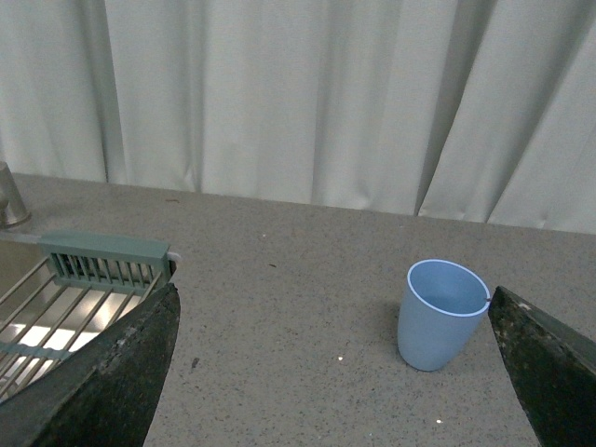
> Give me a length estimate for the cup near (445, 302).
The longest visible dimension of the cup near (445, 302) is 4.6 inches.
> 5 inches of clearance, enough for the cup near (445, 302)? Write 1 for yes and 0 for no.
1
